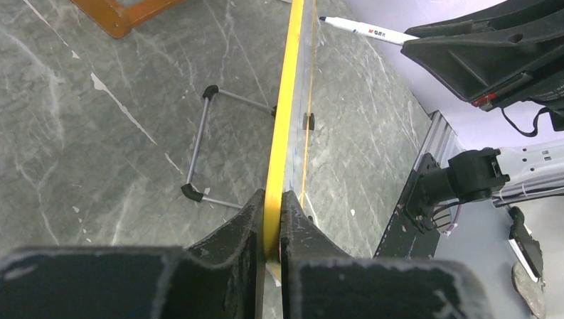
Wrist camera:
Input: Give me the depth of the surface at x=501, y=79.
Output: 24.7cm
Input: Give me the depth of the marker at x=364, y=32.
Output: 25.7cm
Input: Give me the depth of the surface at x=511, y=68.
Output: 23.8cm
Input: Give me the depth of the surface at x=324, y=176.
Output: 47.9cm
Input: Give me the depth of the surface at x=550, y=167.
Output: 46.4cm
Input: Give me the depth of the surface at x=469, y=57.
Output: 24.7cm
